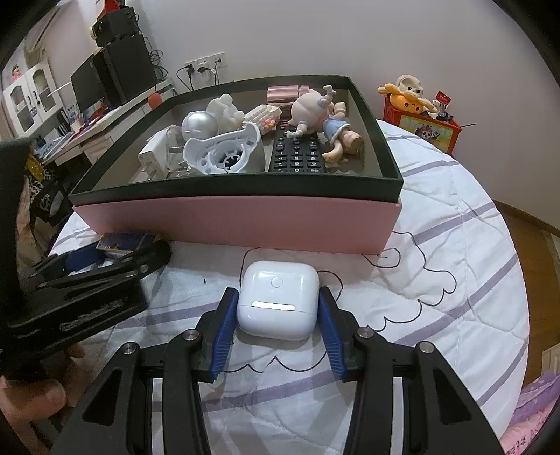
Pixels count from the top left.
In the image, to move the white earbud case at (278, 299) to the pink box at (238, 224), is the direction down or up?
Up
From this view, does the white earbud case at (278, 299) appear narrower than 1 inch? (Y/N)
N
